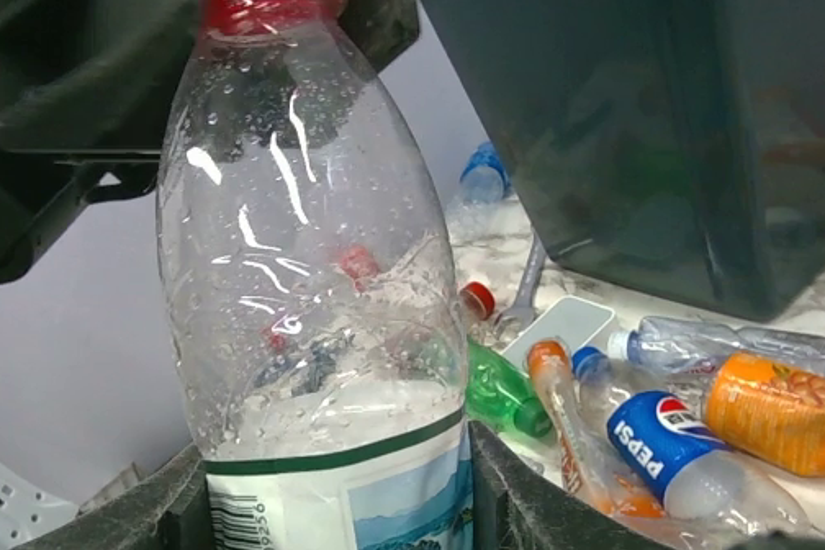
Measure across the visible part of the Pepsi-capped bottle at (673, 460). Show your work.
Real size ≈ 5.5 cm
Endpoints: (650, 488), (704, 426)
Apparent size = √((704 - 650)² + (488 - 426)²) = 82 px
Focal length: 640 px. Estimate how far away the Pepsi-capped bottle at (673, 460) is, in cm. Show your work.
Distance = focal length · real size / apparent size = 640 · 5.5 / 82 = 42.9 cm
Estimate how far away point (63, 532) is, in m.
0.087
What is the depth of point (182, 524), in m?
0.097
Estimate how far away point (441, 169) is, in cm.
94.1
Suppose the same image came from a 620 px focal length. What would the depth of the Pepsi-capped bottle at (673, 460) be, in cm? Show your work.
Distance = focal length · real size / apparent size = 620 · 5.5 / 82 = 41.6 cm
